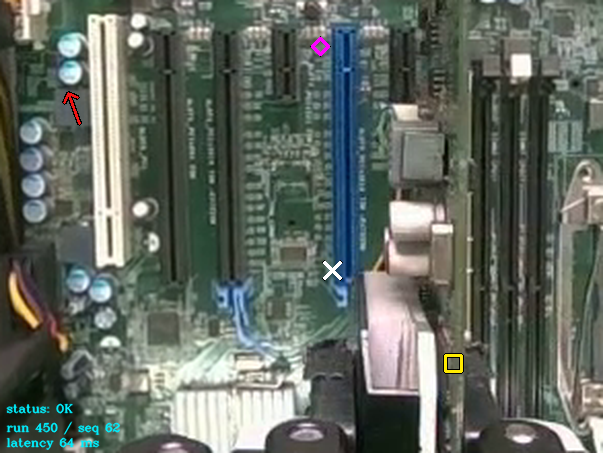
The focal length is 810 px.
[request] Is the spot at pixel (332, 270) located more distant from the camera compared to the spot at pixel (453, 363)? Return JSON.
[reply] {"answer": true}
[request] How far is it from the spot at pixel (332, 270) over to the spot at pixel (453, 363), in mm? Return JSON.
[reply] {"answer_mm": 172}
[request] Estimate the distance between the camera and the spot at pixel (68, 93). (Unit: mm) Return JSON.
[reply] {"answer_mm": 281}
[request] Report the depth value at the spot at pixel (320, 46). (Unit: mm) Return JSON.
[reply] {"answer_mm": 281}
